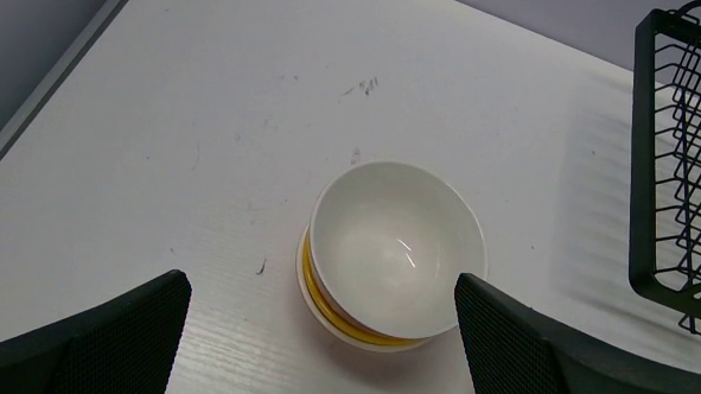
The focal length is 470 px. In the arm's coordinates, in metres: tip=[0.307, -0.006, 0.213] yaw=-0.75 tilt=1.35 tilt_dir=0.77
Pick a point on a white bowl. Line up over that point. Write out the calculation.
White bowl: at (394, 235)
Where the gripper would land: (272, 376)
Error right in the image ≈ 0.074 m
Error up in the image ≈ 0.089 m
Image right, in the arm's axes = (cos(yaw), sin(yaw)) = (cos(-0.75), sin(-0.75)) = (0.732, -0.682)
Image up, in the arm's axes = (-sin(yaw), cos(yaw)) = (0.682, 0.732)
Move = error right × image right + error up × image up = 0.074 × (0.732, -0.682) + 0.089 × (0.682, 0.732) = (0.115, 0.015) m
Target = tip + move = (0.307, -0.006) + (0.115, 0.015) = (0.422, 0.009) m
Distance to move = √(0.115² + 0.015²) = 0.116 m
Lined up already (within 0.02 m)? 0.116 ≥ 0.02, so no
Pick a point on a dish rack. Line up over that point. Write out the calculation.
Dish rack: at (674, 265)
Where the gripper would land: (272, 376)
Error right in the image ≈ 0.368 m
Error up in the image ≈ 0.112 m
Image right, in the arm's axes = (cos(yaw), sin(yaw)) = (cos(-0.75), sin(-0.75)) = (0.732, -0.682)
Image up, in the arm's axes = (-sin(yaw), cos(yaw)) = (0.682, 0.732)
Move = error right × image right + error up × image up = 0.368 × (0.732, -0.682) + 0.112 × (0.682, 0.732) = (0.346, -0.169) m
Target = tip + move = (0.307, -0.006) + (0.346, -0.169) = (0.653, -0.175) m
Distance to move = √(0.346² + (-0.169)²) = 0.385 m
Lined up already (within 0.02 m)? 0.385 ≥ 0.02, so no
